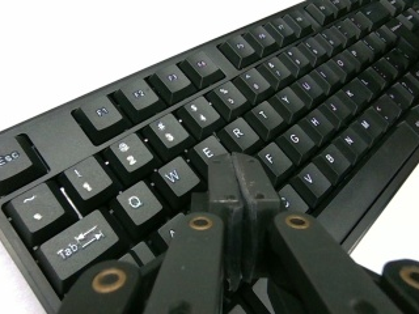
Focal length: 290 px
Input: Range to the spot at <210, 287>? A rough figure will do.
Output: 51mm.
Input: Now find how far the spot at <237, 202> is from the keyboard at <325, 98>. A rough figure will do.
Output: 116mm.
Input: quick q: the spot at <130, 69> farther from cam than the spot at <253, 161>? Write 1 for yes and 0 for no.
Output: 1
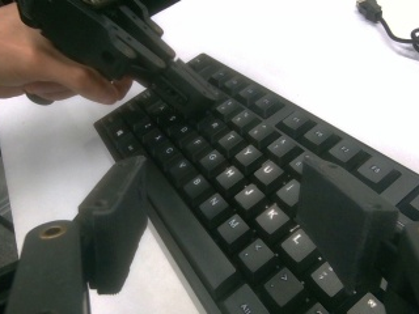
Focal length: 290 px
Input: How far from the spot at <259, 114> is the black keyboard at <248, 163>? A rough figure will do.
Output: 47mm.
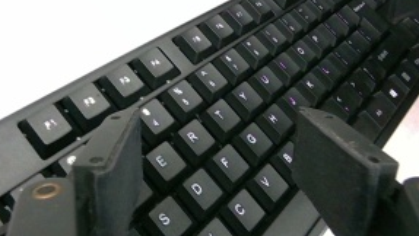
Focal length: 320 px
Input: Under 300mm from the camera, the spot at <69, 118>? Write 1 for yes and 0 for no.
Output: 1
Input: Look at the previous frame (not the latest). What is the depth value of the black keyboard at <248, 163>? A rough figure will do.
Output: 179mm.
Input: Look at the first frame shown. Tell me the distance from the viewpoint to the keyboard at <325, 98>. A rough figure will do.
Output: 166mm.
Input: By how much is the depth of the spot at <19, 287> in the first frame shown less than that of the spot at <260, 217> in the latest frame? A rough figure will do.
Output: 39mm.
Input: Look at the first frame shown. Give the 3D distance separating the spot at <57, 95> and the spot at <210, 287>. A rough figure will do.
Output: 129mm.
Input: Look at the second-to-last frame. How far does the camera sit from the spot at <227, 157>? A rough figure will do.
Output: 192mm.
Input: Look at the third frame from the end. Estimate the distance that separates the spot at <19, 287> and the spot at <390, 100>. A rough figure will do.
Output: 214mm.
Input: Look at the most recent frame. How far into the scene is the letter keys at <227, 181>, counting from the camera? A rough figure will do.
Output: 143mm.
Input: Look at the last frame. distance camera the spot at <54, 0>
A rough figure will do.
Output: 177mm.
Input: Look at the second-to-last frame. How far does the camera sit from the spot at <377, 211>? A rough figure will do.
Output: 68mm.
